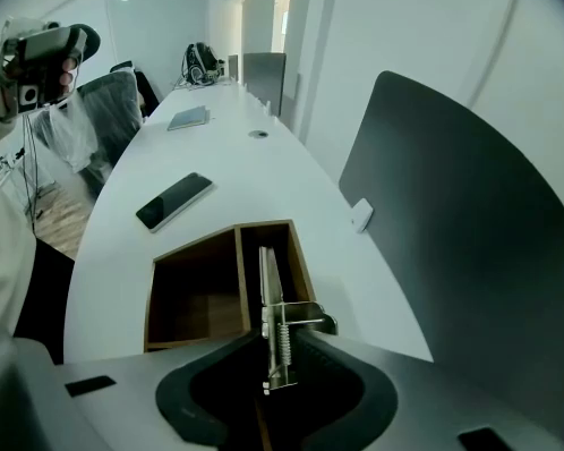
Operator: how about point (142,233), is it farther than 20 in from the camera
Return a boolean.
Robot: false
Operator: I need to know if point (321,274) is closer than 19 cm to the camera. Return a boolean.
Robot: false
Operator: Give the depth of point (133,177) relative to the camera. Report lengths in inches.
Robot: Maybe 14.3 in.
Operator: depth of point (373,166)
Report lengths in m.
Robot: Maybe 0.268 m.
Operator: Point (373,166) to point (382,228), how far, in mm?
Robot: Roughly 107 mm in a straight line.
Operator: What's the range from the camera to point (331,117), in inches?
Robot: Depth: 19.5 in.
